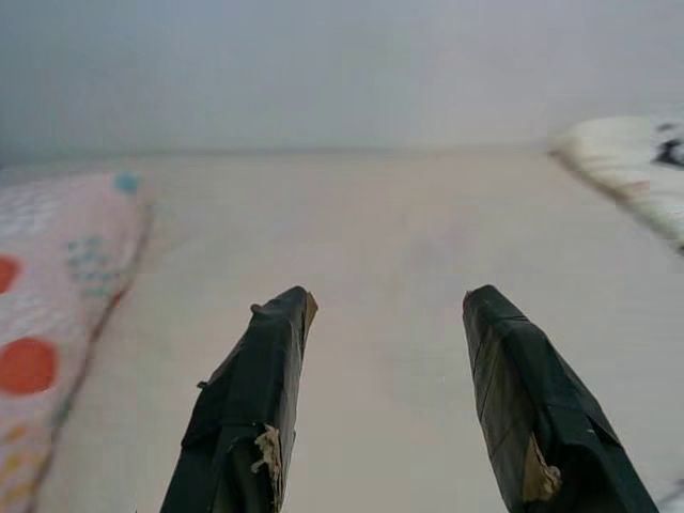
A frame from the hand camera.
Is the spot at pixel (201, 212) less than 24 inches away from where the picture was taken?
No
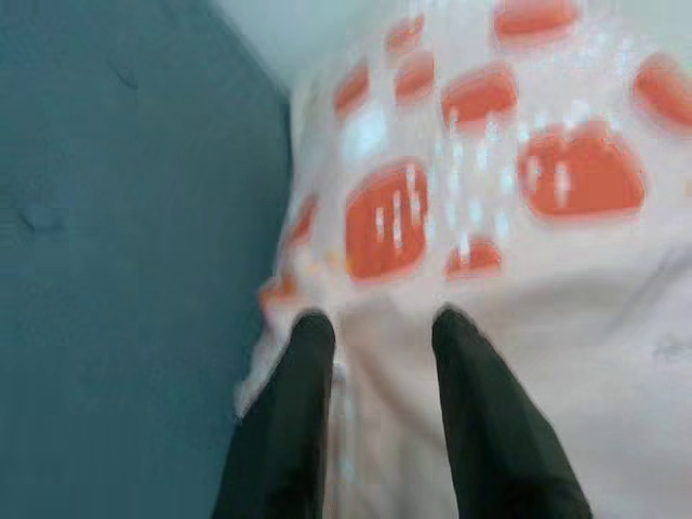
Is the spot at pixel (305, 431) less than 6.5 inches away from where the picture was taken?
Yes
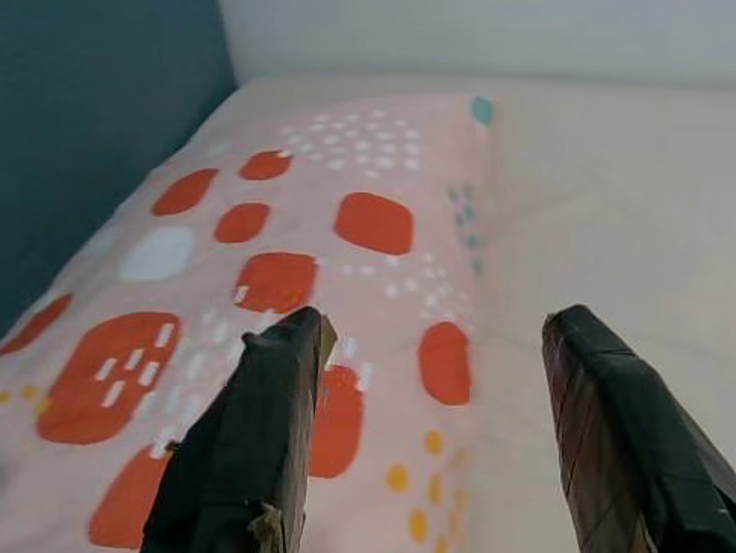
Is the spot at pixel (241, 487) less than 1 inch away from where the picture was taken?
No
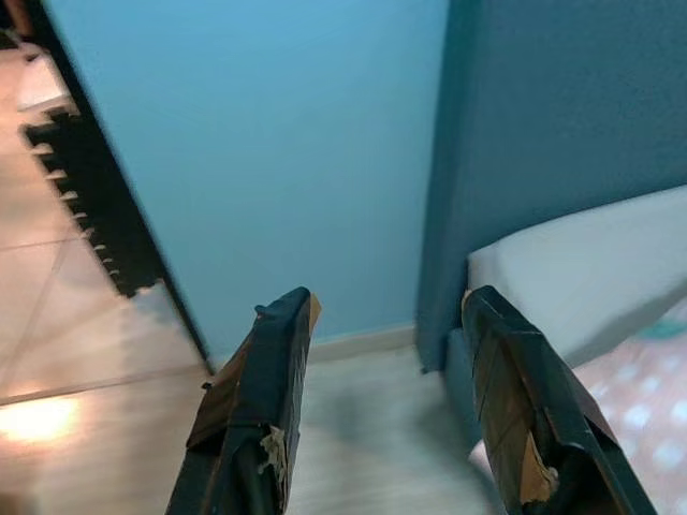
Is the spot at pixel (148, 391) less than 18 inches away from where the picture was taken?
No
